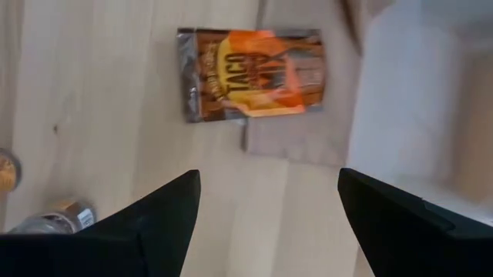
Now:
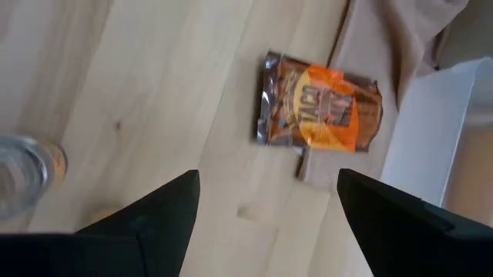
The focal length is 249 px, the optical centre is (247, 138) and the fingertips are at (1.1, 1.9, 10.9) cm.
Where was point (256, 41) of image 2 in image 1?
[168, 21]
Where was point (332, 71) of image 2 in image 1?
[260, 31]
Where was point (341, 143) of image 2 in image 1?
[285, 106]
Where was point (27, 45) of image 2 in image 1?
out of view
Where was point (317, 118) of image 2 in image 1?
[248, 85]
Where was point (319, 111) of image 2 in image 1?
[248, 78]
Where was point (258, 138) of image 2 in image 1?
[191, 117]
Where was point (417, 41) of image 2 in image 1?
out of view
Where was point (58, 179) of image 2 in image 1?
[6, 184]
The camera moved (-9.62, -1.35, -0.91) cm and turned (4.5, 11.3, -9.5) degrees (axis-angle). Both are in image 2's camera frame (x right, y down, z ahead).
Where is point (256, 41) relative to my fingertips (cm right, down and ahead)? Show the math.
Match in image 1: (168, 21)
Lens distortion: small
With the camera's turn undone = (168, 21) rotated by (-4.5, -11.3, 9.5) degrees = (134, 20)
Disparity in x = 134 - 256 = -122 px
Pixels from centre = 134 - 247 = -113 px
Depth = (focal length * move right - pixels from centre * move ahead) / disparity = (249 * (-9.62) - (-113) * (-0.91)) / (-122) = (-2395.38 - 102.83) / (-122) = -2498.21 / (-122) = 20.5 cm
Right of the camera = (x - centre x) * depth / focal length = (256 - 247) * 20.5 / 249 = 0.7 cm
Down from the camera = (y - centre y) * depth / focal length = (41 - 138) * 20.5 / 249 = -8.0 cm
From the fingertips = (right, down, depth) - fingertips = (0.7, -8.0, 20.5) - (1.1, 1.9, 10.9) = (-0.4, -9.9, 9.6) cm
If I closed now, would that point be between the fingertips? no
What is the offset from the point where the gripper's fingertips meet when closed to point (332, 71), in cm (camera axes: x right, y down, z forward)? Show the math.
Match in image 1: (260, 31)
Lens distortion: small
With the camera's turn undone = (260, 31) rotated by (-4.5, -11.3, 9.5) degrees = (227, 53)
Disparity in x = 227 - 332 = -105 px
Pixels from centre = 227 - 247 = -20 px
Depth = (focal length * move right - pixels from centre * move ahead) / disparity = (249 * (-9.62) - (-20) * (-0.91)) / (-105) = (-2395.38 - 18.2) / (-105) = -2413.58 / (-105) = 23.0 cm
Right of the camera = (x - centre x) * depth / focal length = (332 - 247) * 23.0 / 249 = 7.9 cm
Down from the camera = (y - centre y) * depth / focal length = (71 - 138) * 23.0 / 249 = -6.2 cm
From the fingertips = (right, down, depth) - fingertips = (7.9, -6.2, 23.0) - (1.1, 1.9, 10.9) = (6.8, -8.1, 12.1) cm
If I closed now, would that point be between the fingertips? no
